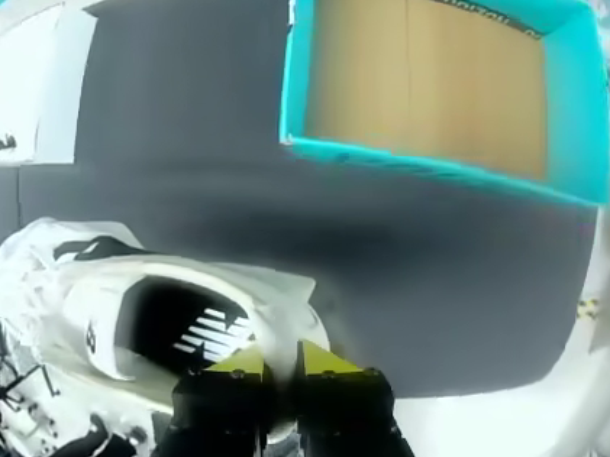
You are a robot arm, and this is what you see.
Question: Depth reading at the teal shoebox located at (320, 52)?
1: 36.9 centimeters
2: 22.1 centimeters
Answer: 1: 36.9 centimeters

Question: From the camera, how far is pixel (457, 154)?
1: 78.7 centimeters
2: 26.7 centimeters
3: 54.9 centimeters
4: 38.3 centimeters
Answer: 4: 38.3 centimeters

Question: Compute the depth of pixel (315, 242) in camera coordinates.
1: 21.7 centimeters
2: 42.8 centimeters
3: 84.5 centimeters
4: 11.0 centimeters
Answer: 2: 42.8 centimeters

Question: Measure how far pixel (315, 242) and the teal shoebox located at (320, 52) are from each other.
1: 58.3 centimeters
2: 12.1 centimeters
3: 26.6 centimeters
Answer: 3: 26.6 centimeters

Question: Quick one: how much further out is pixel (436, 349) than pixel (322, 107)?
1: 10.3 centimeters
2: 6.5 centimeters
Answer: 2: 6.5 centimeters

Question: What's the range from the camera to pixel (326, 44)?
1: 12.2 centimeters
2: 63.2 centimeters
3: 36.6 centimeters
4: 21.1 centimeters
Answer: 3: 36.6 centimeters

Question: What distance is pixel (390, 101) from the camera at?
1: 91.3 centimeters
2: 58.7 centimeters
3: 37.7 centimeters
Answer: 3: 37.7 centimeters

